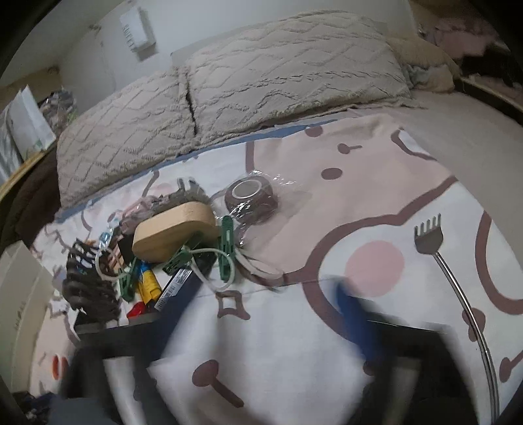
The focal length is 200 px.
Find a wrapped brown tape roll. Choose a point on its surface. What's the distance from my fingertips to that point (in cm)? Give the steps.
Where the fingertips would meet: pixel (264, 281), depth ~ 12.9 cm
Wrapped brown tape roll: pixel (250, 199), depth ~ 17.8 cm
Forward = object depth - fingertip depth = 17.8 - 12.9 = 4.9 cm
Right of the fingertips ~ -1.2 cm
Down from the fingertips ~ -5.9 cm
Straight-line distance = sqrt(forward**2 + right**2 + down**2) = sqrt(4.9**2 + (-1.2)**2 + (-5.9)**2) = 7.8 cm
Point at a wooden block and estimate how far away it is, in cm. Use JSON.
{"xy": [174, 230], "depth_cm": 15.9}
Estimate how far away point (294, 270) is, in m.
0.141
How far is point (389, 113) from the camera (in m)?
0.350
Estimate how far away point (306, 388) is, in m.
0.080
